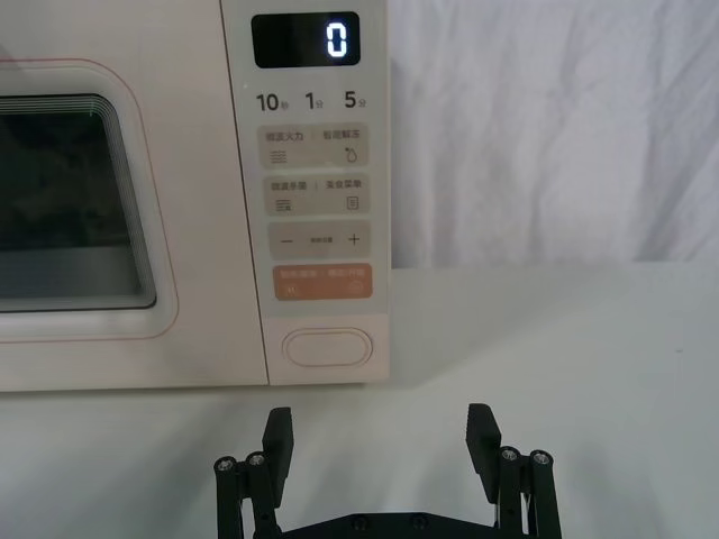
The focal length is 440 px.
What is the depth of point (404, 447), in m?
0.259
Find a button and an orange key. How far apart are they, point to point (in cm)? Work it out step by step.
Button: at (327, 347), depth ≈ 27.9 cm
Orange key: at (327, 282), depth ≈ 26.2 cm
Difference in the image plane ≈ 4.1 cm
Depth difference = 27.9 − 26.2 = 1.7 cm
Straight-line distance = √(difference in the image plane² + depth difference²) = √(4.1² + 1.7²) = 4.4 cm
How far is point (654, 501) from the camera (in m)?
0.223
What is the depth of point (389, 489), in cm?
23.4
